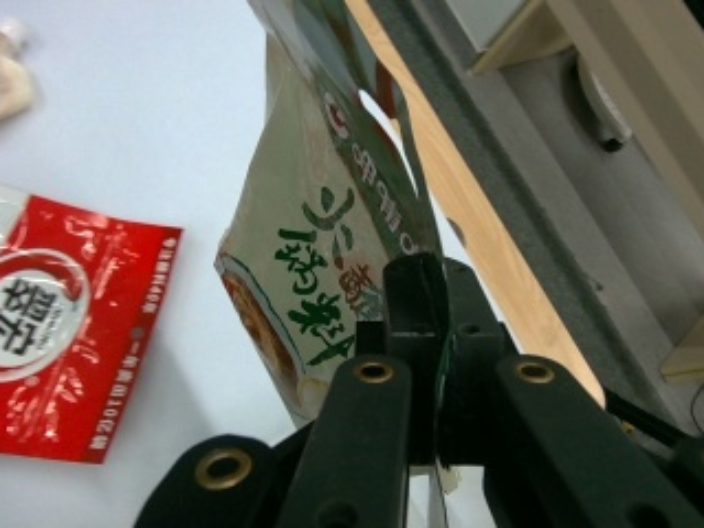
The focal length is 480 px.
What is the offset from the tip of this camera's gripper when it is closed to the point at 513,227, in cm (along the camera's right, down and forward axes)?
(46.4, -11.4, 127.4)

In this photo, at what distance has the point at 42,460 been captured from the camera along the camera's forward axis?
0.931ft

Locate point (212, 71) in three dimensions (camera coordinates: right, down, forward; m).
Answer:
(-0.121, -0.169, 0.426)

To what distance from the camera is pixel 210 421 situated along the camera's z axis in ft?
1.070

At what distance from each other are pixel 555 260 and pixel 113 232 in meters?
1.320

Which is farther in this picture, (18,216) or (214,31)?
(214,31)

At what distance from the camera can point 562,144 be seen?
1622mm

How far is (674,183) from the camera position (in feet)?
3.973

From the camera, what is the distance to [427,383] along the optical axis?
0.258 ft

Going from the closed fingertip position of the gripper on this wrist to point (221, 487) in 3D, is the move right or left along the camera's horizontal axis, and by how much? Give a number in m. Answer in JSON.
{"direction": "left", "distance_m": 0.030}

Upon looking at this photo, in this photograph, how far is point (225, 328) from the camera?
351 millimetres

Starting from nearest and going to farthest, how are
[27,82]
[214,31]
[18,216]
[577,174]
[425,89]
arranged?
[18,216] < [27,82] < [214,31] < [425,89] < [577,174]

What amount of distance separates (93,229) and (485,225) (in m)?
0.371

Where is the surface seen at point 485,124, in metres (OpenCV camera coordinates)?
(0.426, -0.445, 1.496)

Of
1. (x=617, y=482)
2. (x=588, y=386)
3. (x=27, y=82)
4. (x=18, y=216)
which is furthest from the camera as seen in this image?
(x=588, y=386)

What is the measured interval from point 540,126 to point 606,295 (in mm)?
615

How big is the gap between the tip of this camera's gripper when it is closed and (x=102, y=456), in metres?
0.245

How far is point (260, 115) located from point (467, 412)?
0.398 meters

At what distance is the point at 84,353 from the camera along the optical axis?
0.300 m

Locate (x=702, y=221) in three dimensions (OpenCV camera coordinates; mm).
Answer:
(920, -112, 1188)

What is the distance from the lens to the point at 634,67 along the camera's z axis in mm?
1188

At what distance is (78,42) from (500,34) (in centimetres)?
134.9

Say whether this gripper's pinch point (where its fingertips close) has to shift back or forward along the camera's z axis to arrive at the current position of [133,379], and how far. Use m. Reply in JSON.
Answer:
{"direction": "forward", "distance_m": 0.187}

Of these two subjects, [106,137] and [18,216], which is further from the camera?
[106,137]

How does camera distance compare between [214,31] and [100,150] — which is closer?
[100,150]

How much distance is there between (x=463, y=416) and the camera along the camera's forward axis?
0.077 meters

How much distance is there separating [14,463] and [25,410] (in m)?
0.030
